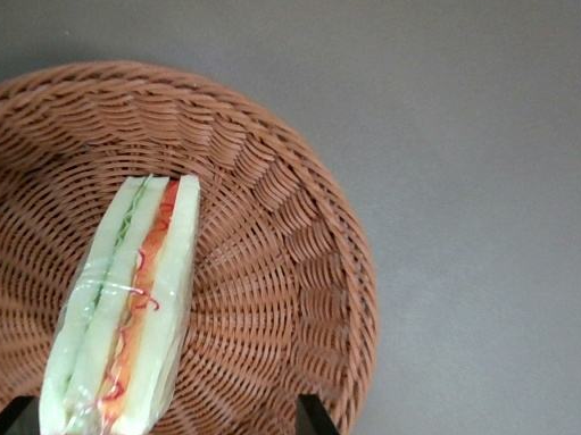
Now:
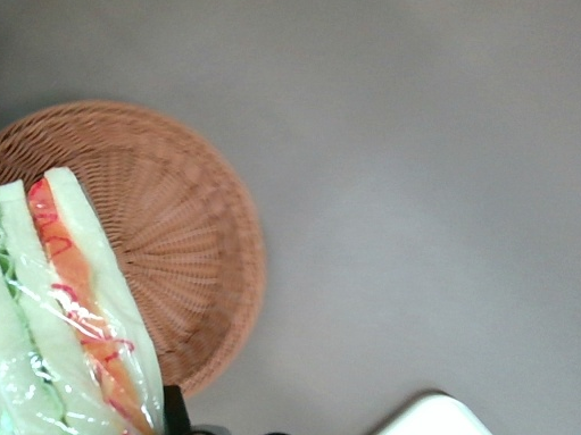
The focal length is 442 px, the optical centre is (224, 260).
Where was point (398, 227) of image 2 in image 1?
[550, 299]
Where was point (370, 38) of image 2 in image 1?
[560, 14]
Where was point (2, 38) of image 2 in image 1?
out of view
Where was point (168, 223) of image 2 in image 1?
[224, 264]
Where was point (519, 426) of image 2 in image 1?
out of view
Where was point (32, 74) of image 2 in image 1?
[35, 14]
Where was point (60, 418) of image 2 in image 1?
moved
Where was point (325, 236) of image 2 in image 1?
[445, 303]
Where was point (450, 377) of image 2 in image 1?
out of view
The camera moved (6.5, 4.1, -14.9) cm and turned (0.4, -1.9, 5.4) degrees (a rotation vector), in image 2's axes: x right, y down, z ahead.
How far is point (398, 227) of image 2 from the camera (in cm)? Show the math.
Match in image 1: (550, 299)
Lens distortion: small
With the camera's turn undone = (550, 299) rotated by (-0.4, 1.9, -5.4) degrees = (576, 271)
Disparity in x = 576 - 398 = 178 px
Pixels from centre = 576 - 224 = 352 px
Depth = (focal length * move right - pixels from centre * move ahead) / disparity = (442 * 6.5 - 352 * (-14.9)) / 178 = (2873 - (-5244.8)) / 178 = 8117.8 / 178 = 45.6 cm
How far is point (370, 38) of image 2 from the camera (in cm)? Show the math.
Match in image 1: (560, 14)
Lens distortion: small
With the camera's turn undone = (560, 14) rotated by (-0.4, 1.9, -5.4) degrees = (557, -20)
Disparity in x = 557 - 370 = 187 px
Pixels from centre = 557 - 224 = 333 px
Depth = (focal length * move right - pixels from centre * move ahead) / disparity = (442 * 6.5 - 333 * (-14.9)) / 187 = (2873 - (-4961.7)) / 187 = 7834.7 / 187 = 41.9 cm
